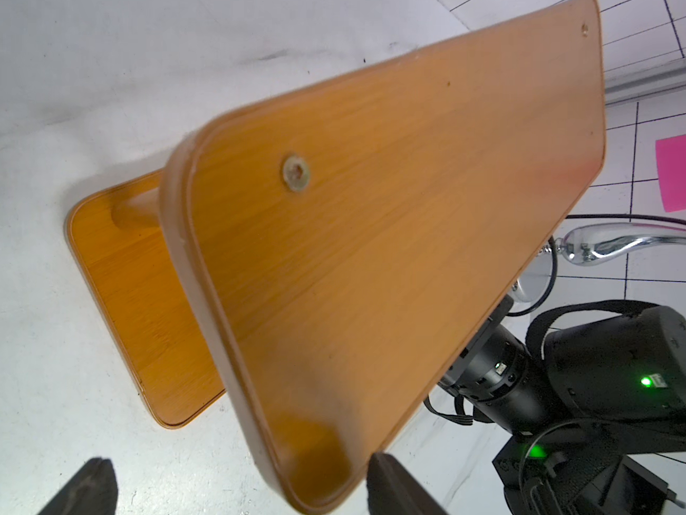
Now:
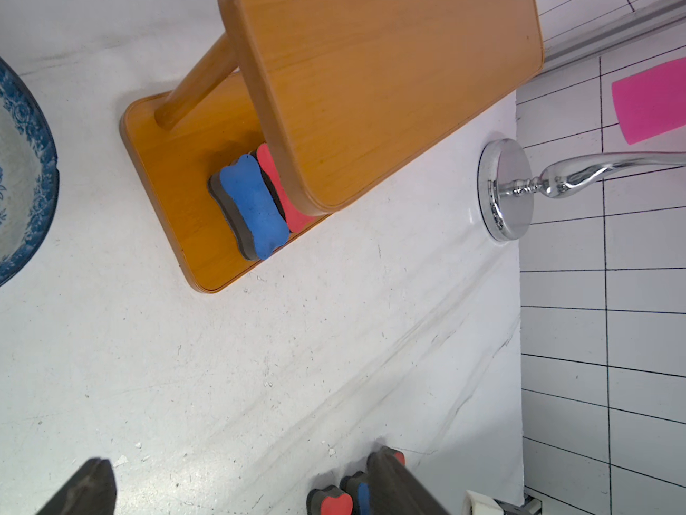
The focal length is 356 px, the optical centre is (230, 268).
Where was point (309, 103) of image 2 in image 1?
[306, 358]
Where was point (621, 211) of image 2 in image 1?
[645, 278]
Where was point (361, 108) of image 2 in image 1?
[387, 328]
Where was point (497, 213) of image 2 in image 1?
hidden
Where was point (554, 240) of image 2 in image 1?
[569, 298]
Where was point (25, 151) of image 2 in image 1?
out of view
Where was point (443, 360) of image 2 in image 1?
[443, 443]
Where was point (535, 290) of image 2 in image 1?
hidden
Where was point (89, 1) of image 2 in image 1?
[27, 63]
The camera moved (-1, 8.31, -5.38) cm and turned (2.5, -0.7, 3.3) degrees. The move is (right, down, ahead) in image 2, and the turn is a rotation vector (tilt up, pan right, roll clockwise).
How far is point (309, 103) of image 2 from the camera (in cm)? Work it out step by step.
Match in image 1: (306, 358)
Lens distortion: small, but non-square pixels can throw off triangulation
Depth ≈ 13.8 cm
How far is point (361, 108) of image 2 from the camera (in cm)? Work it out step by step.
Match in image 1: (387, 328)
Lens distortion: small, but non-square pixels can throw off triangulation
Depth ≈ 15.5 cm
